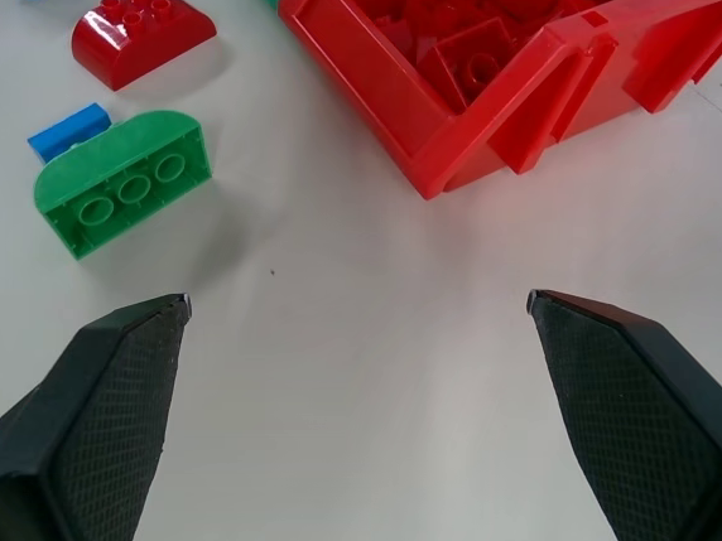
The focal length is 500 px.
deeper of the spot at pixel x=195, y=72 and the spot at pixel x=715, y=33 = spot at pixel x=195, y=72
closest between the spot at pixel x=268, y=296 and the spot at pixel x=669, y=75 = spot at pixel x=268, y=296
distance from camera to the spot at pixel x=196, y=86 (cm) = 23.6
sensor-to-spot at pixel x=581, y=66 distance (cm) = 16.4
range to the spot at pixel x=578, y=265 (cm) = 20.8
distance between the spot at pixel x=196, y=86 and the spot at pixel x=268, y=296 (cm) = 11.9
